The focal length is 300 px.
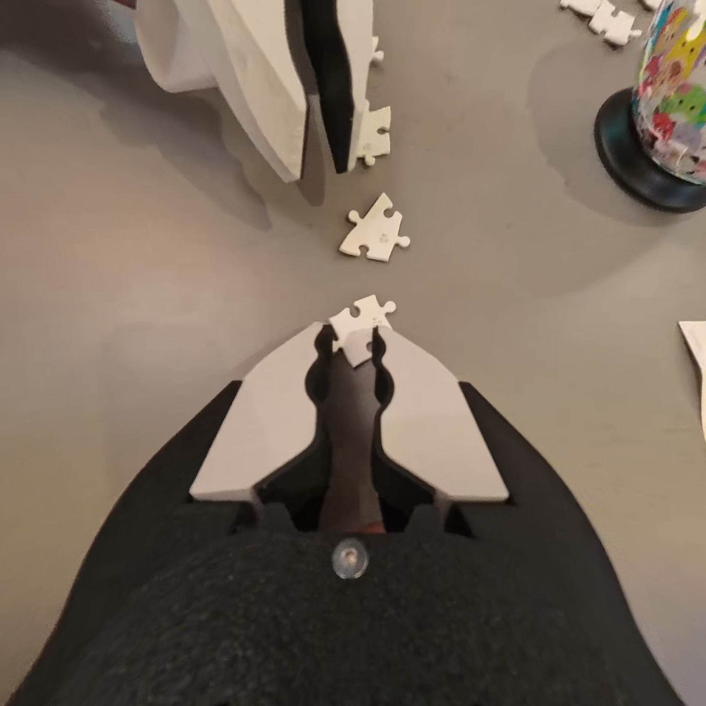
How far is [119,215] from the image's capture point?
0.470 ft

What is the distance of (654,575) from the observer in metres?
0.14

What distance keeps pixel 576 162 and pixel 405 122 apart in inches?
4.26

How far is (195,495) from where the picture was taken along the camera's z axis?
6.2cm

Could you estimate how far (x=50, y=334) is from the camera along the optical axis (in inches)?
5.14

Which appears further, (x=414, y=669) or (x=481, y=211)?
(x=481, y=211)

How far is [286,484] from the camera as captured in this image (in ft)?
0.22

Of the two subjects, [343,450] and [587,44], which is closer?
[343,450]

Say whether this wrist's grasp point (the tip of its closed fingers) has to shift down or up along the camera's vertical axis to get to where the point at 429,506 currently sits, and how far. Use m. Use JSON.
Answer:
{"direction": "down", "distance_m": 0.041}

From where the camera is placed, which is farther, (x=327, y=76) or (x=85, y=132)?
(x=85, y=132)

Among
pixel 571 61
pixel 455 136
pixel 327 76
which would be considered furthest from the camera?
pixel 571 61

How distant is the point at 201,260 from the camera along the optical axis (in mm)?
144

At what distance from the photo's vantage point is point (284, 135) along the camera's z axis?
0.10 m

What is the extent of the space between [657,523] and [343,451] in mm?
161

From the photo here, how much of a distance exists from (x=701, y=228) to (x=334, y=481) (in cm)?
26.6

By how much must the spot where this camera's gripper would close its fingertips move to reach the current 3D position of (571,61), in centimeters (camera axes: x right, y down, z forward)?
(14.4, -18.1, 5.2)

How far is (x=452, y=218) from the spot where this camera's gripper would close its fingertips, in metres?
0.09

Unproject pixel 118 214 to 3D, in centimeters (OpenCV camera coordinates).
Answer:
(-11.3, -6.7, 14.3)

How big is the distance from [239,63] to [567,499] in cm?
13.6

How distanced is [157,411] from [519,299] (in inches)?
7.36

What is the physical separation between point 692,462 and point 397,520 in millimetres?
160

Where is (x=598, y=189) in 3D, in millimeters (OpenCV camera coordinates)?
(149, -99, 179)

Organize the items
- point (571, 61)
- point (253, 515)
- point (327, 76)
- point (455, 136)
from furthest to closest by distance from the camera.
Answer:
point (571, 61), point (455, 136), point (327, 76), point (253, 515)

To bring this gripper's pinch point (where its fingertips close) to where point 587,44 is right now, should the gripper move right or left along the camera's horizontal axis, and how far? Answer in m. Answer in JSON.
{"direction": "right", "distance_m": 0.158}

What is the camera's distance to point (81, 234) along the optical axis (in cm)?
14.0

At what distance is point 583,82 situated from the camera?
19.3 centimetres

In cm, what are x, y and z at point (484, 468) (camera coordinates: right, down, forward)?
(3.0, 2.7, 6.8)
